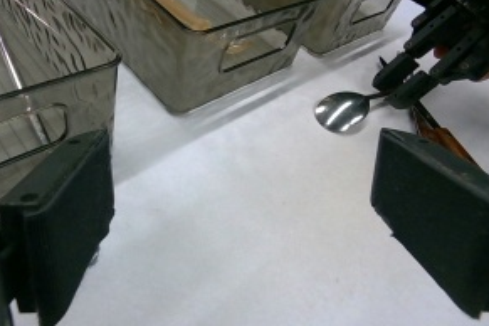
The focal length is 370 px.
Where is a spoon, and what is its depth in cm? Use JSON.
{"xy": [341, 108], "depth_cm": 32.2}
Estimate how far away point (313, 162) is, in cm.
28.0
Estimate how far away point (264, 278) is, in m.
0.21
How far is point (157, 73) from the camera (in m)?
0.27
